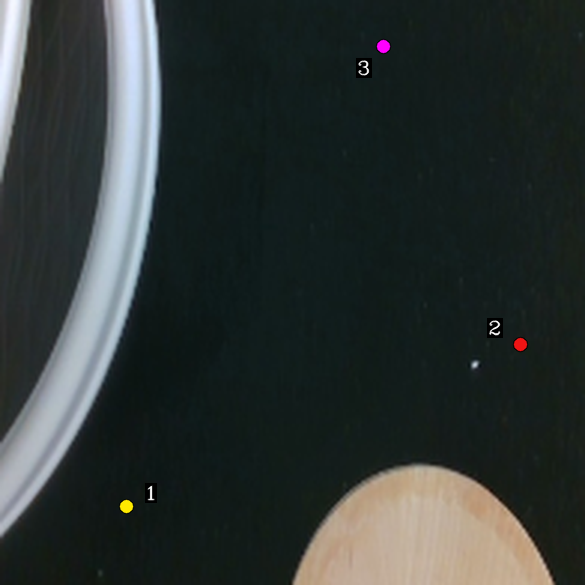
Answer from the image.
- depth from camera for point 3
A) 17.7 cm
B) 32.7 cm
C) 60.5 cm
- B
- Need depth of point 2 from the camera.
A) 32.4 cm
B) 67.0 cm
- A
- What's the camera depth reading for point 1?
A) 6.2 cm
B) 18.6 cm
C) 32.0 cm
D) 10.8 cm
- C
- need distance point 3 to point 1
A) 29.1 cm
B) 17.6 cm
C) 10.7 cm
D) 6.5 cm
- B
